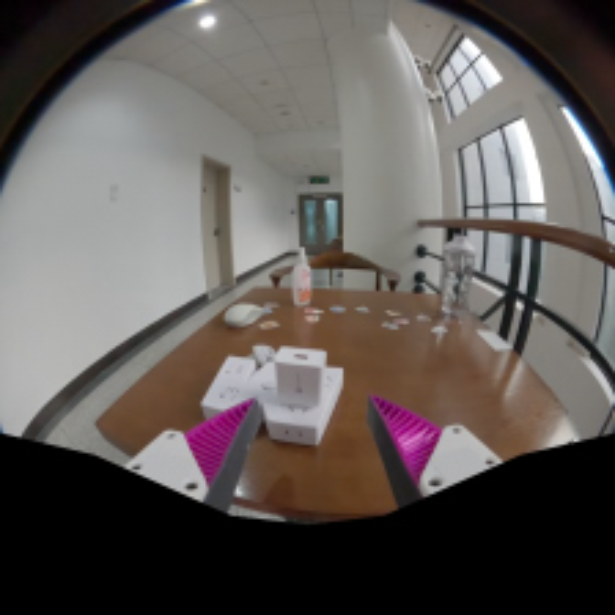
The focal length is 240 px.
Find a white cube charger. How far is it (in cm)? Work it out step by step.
Position in the image: (300, 369)
Opposite edges: (278, 376), (322, 376)
Size in pixels = 322 - 278 = 44 px
True size ~ 4.0 cm
Depth = focal length * true size / size in pixels = 240 * 4.0 / 44 = 21.8 cm
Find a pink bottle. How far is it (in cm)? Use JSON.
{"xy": [303, 284], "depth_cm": 59.4}
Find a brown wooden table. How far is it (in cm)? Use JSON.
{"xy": [330, 473], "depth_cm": 17.4}
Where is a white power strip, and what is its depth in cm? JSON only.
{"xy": [278, 410], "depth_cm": 22.0}
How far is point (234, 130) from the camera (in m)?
3.344
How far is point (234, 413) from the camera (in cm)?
12.9
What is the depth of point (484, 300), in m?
3.408
